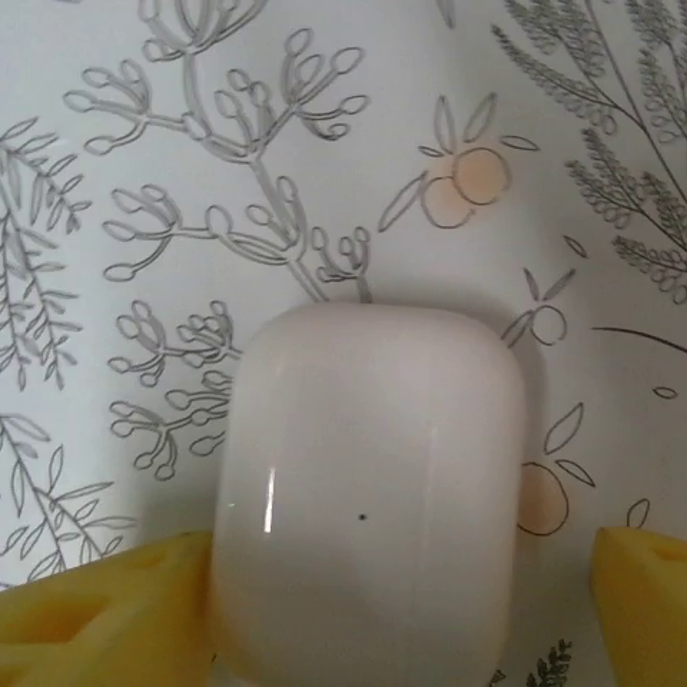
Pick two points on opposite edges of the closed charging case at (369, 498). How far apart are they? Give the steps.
Physical size ≈ 4.3 cm
Opposite edges: (219, 486), (517, 511)
Size in the image = √((517 - 219)² + (511 - 486)²) = 299 px
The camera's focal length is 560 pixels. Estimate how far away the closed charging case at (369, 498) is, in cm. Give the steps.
Depth = focal length · physical size / size in the image = 560 · 4.3 / 299 = 8.1 cm
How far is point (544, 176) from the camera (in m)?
0.101
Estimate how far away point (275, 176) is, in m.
0.100
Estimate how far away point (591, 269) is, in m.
0.100
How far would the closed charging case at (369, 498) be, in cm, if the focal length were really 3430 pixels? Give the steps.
Depth = focal length · physical size / size in the image = 3430 · 4.3 / 299 = 49.3 cm
